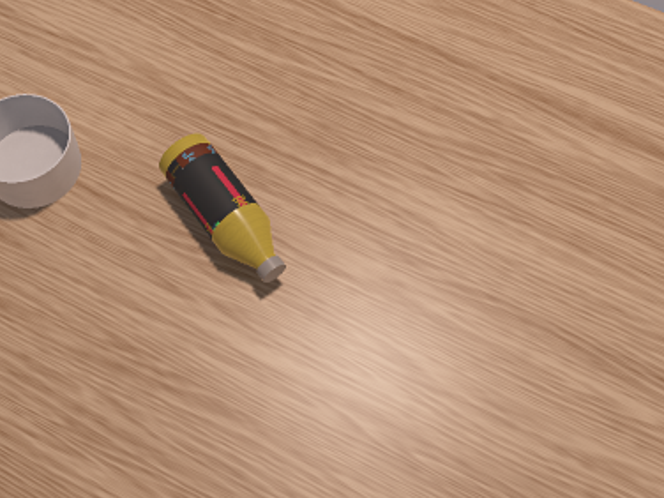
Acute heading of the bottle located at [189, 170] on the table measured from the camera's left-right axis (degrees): 53
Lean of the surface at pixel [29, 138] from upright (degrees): 90
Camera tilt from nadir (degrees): 25
